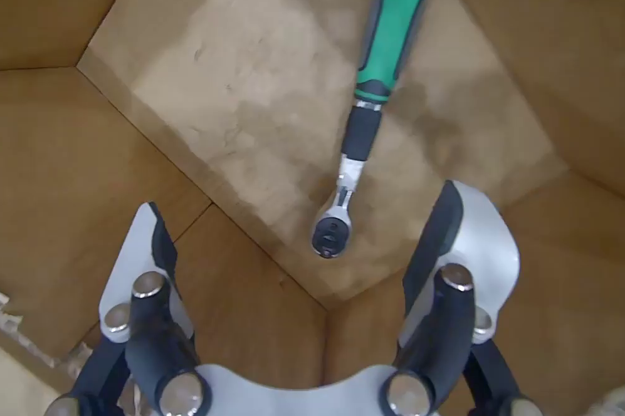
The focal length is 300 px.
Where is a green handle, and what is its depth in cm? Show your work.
Position in the image: (395, 12)
Edge pixels: (369, 16), (415, 30)
Size in pixels = √((415 - 369)² + (30 - 16)²) = 48 px
Physical size ≈ 2.8 cm
Depth = focal length · physical size / size in pixels = 300 · 2.8 / 48 = 17.5 cm
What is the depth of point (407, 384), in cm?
5.8
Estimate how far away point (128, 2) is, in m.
0.195
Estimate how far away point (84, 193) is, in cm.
16.8
